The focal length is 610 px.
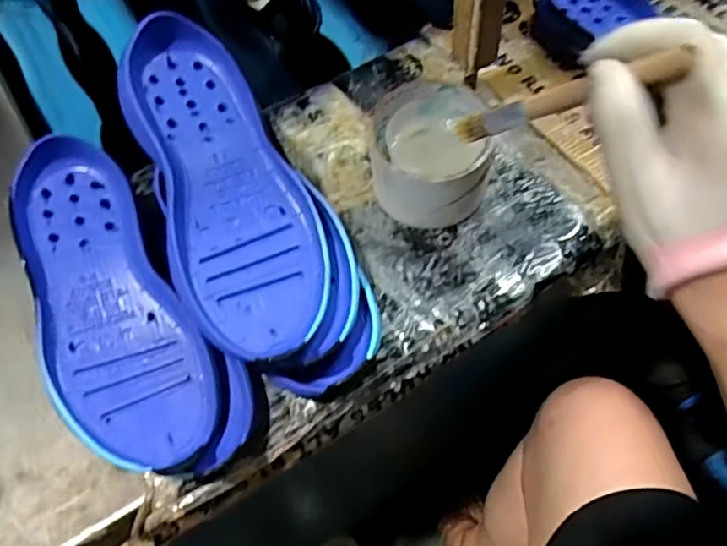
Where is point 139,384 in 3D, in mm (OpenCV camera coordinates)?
(-126, 62, 340)

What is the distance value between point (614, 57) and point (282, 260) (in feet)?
0.637

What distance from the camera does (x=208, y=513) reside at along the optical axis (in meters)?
0.358

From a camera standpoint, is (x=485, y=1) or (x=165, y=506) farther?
(x=485, y=1)

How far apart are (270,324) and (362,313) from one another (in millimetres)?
62

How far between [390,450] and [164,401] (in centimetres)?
59.1

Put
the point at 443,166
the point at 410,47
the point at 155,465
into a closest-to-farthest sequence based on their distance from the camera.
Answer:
1. the point at 155,465
2. the point at 443,166
3. the point at 410,47

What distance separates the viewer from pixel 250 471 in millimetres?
350

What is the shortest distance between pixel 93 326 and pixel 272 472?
0.134 metres

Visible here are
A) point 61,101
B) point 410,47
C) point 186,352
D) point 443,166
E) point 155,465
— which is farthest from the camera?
point 61,101

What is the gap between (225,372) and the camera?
13.92 inches

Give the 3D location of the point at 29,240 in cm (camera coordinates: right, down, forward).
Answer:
(-19.1, -1.8, 34.9)

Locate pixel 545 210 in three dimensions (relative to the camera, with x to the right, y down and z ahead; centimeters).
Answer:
(12.4, -4.3, 41.9)

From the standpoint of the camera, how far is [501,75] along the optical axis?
1.595 feet

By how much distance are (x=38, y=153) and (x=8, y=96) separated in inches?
7.67

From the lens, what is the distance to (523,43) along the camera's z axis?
1.653 ft

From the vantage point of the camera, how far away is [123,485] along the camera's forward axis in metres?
0.349

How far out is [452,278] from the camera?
397mm

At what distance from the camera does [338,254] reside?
0.362 m

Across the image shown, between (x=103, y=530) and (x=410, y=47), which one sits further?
(x=410, y=47)

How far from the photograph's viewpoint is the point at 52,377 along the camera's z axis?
327 mm

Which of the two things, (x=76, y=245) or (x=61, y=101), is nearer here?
(x=76, y=245)

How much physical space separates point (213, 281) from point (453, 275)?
0.508 ft
